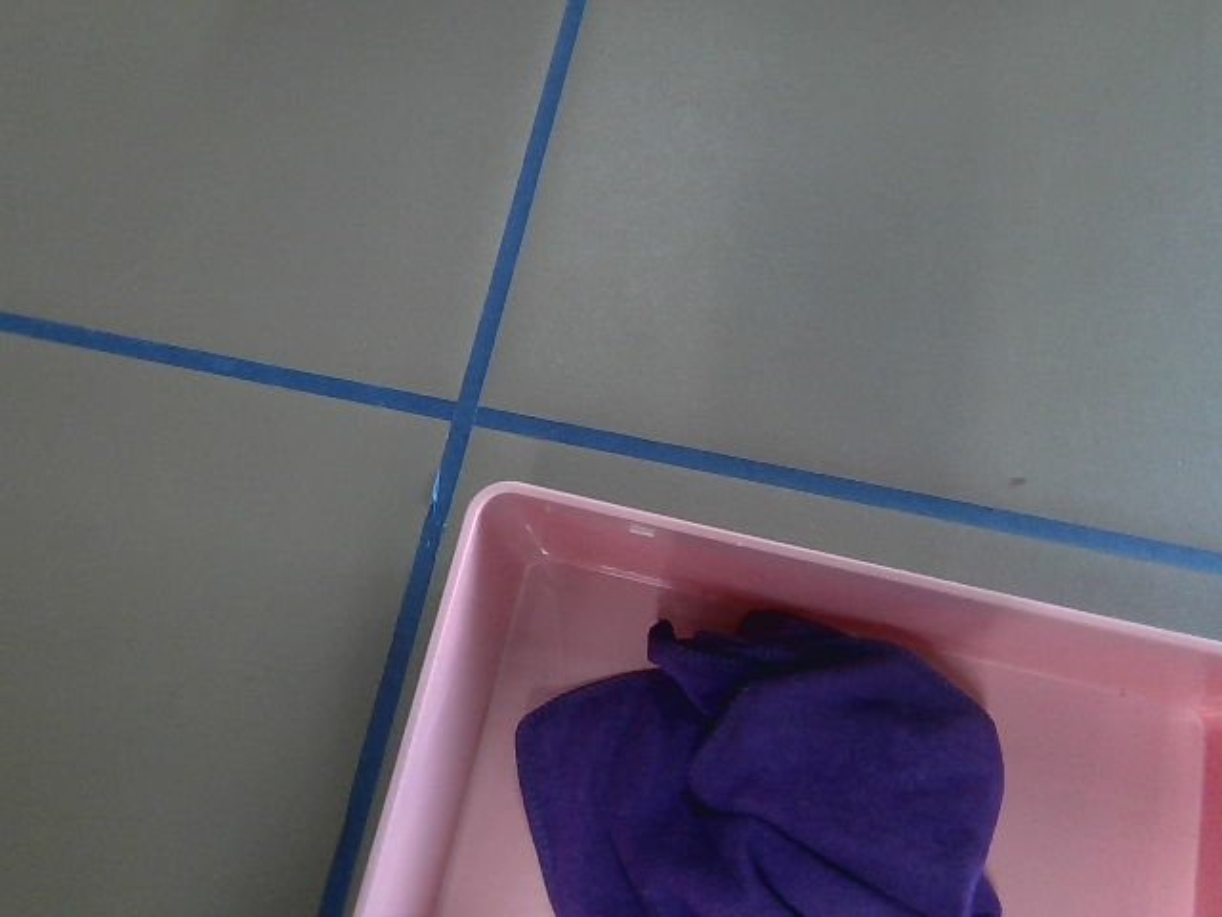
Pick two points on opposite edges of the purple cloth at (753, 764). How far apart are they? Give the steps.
Real span ≈ 19.2 cm
Edge pixels: (518, 764), (1001, 764)
Apparent span = 1001 − 518 = 483 px
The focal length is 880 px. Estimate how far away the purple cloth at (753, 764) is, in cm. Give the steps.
Distance from the camera = focal length × real span ÷ apparent span = 880 × 19.2 ÷ 483 = 35.0 cm
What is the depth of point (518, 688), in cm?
38.6
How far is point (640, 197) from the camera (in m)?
0.45
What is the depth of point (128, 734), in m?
0.39
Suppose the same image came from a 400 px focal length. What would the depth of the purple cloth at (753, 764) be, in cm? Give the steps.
Distance from the camera = focal length × real span ÷ apparent span = 400 × 19.2 ÷ 483 = 15.9 cm
